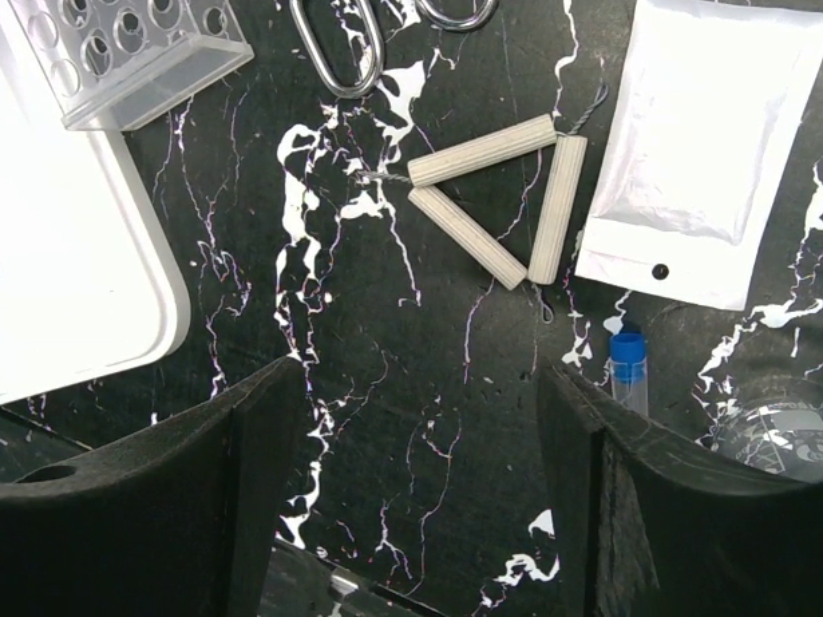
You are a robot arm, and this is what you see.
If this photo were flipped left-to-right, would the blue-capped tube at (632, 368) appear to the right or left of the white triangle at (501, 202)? Left
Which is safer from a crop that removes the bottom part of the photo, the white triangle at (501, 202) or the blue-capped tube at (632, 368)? The white triangle
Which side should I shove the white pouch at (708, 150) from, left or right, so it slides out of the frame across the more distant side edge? Right
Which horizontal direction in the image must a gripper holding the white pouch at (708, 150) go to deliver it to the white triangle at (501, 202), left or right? Left
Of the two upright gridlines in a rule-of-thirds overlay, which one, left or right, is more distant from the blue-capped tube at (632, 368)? Left
